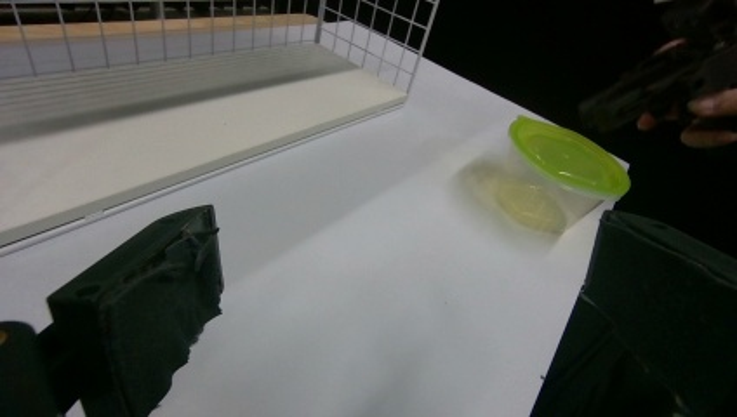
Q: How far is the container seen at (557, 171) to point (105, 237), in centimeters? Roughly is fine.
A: 31 centimeters
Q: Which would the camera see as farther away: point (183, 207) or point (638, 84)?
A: point (638, 84)
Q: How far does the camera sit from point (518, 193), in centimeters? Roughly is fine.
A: 32 centimeters
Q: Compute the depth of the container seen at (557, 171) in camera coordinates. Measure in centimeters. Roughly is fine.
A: 28 centimeters
